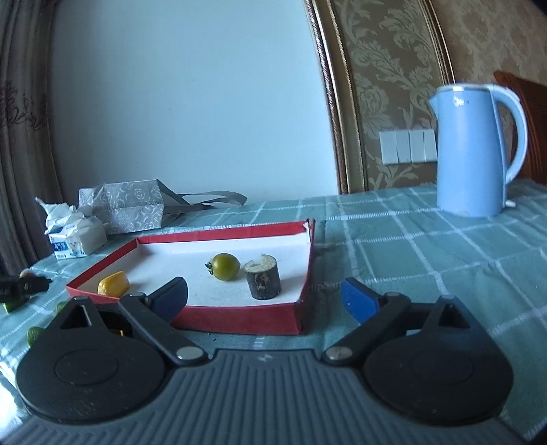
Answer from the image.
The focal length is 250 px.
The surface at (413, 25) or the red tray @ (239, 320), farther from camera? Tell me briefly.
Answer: The surface at (413, 25) is further.
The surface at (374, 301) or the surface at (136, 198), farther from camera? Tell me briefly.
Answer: The surface at (136, 198) is further.
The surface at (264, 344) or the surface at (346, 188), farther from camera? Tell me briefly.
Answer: The surface at (346, 188) is further.
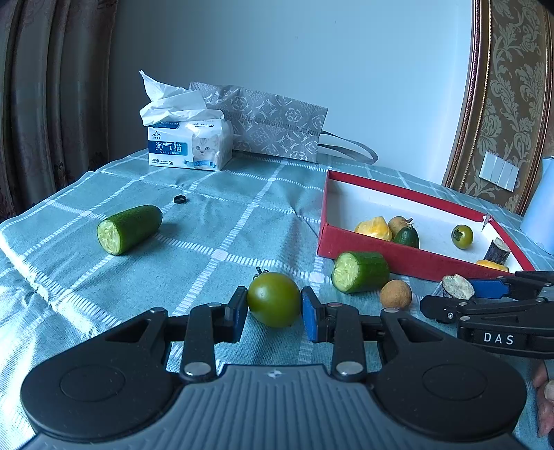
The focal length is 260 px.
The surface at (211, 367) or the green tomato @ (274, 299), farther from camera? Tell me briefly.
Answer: The green tomato @ (274, 299) is further.
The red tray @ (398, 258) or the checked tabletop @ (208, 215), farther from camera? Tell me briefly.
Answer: The checked tabletop is further.
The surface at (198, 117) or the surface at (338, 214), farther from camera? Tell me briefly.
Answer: The surface at (198, 117) is further.
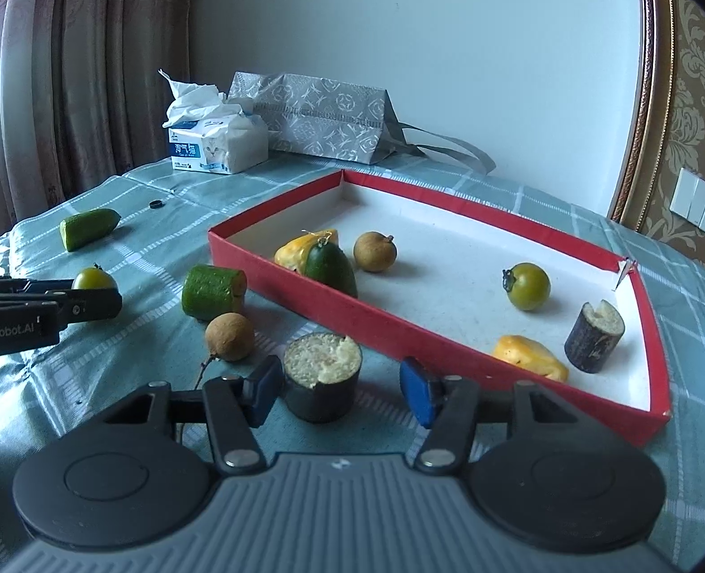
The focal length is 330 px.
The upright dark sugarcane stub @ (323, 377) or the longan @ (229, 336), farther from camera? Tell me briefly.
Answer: The longan is further.
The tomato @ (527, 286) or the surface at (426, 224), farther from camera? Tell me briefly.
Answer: The surface at (426, 224) is further.
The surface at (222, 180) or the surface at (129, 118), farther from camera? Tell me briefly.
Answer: The surface at (129, 118) is further.
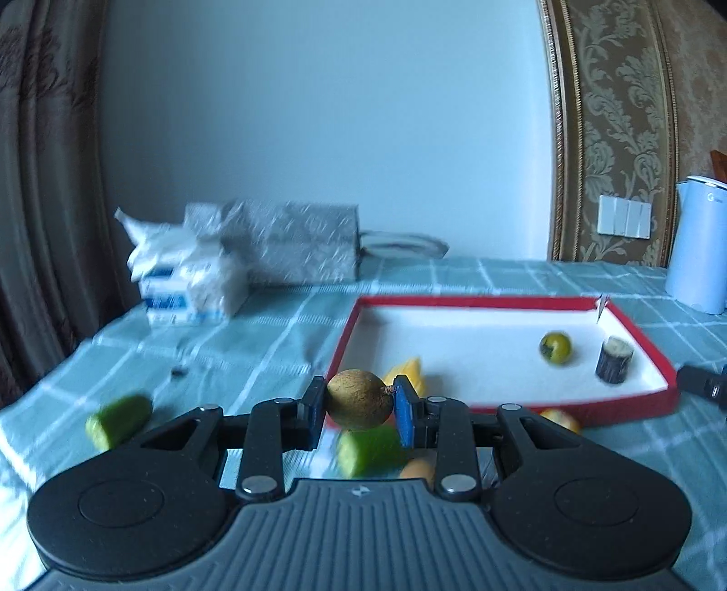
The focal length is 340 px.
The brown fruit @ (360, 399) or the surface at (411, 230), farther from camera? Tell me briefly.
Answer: The surface at (411, 230) is further.
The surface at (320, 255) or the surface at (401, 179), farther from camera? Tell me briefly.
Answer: The surface at (401, 179) is further.
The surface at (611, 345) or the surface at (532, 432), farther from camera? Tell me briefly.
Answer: The surface at (611, 345) is further.
